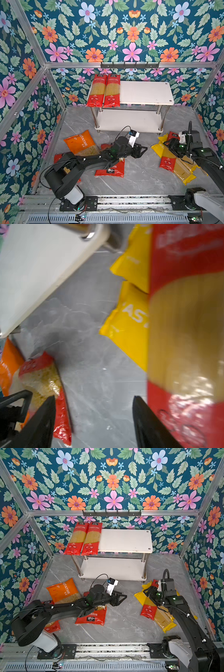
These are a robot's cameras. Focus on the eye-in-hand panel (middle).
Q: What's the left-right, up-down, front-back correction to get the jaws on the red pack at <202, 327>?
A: 9.7 centimeters to the right, 3.5 centimeters up, 4.0 centimeters forward.
